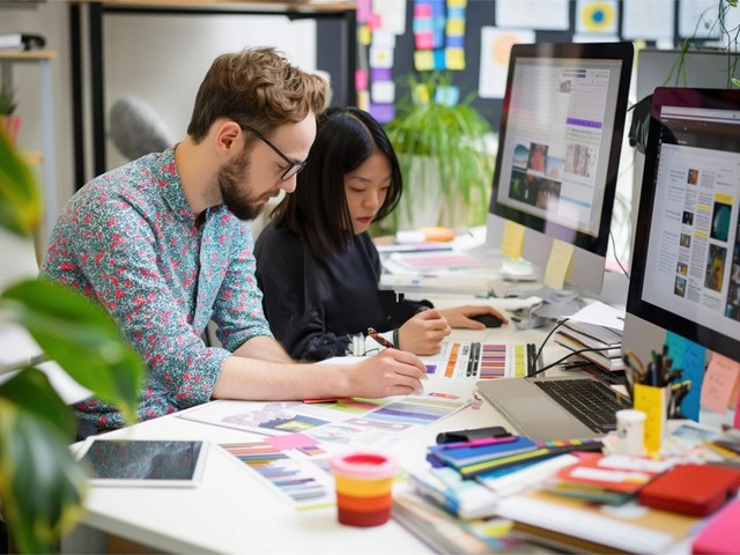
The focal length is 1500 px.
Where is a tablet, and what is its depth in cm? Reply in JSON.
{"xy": [143, 461], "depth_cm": 249.5}
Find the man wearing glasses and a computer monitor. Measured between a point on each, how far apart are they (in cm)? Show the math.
Man wearing glasses: at (205, 250), depth ~ 314.4 cm
Computer monitor: at (561, 152), depth ~ 336.7 cm
Gap across the image ~ 80.8 cm
Depth gap = 336.7 - 314.4 = 22.3 cm
Straight-line distance = sqrt(gap across the image**2 + depth gap**2) = sqrt(80.8**2 + 22.3**2) = 83.8 cm
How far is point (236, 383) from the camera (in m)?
2.840
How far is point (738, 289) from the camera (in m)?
2.520
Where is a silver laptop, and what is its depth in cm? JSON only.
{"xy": [555, 406], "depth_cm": 276.5}
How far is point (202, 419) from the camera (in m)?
2.718
